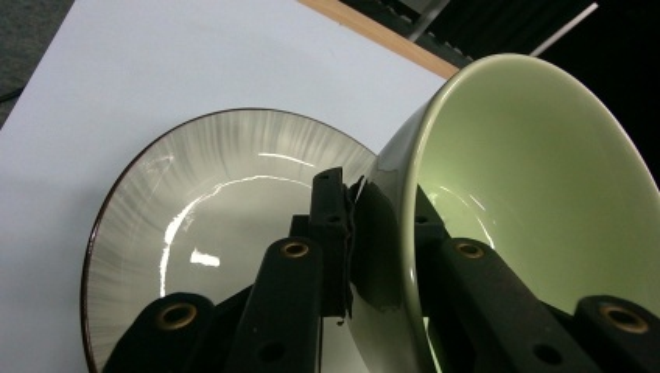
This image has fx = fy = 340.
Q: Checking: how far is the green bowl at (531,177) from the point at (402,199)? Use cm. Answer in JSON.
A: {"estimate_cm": 13}
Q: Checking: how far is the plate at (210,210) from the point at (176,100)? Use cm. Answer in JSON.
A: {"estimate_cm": 8}
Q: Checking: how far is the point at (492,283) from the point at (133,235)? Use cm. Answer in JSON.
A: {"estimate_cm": 13}
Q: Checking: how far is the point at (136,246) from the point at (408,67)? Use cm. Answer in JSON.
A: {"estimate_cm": 35}
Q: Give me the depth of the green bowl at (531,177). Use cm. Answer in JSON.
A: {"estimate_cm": 17}
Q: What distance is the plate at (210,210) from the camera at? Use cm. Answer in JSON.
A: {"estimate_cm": 17}
